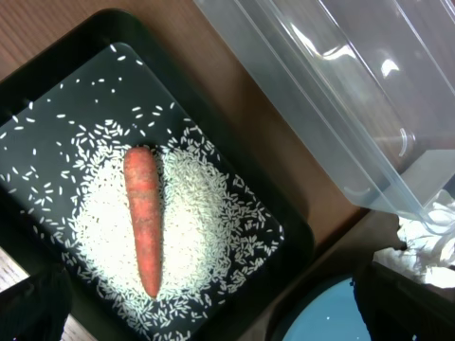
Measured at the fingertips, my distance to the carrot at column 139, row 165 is 17.2 cm.
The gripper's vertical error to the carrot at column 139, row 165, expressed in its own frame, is 3.5 cm down.
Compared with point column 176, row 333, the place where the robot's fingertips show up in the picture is higher.
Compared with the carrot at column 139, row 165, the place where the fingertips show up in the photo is lower.
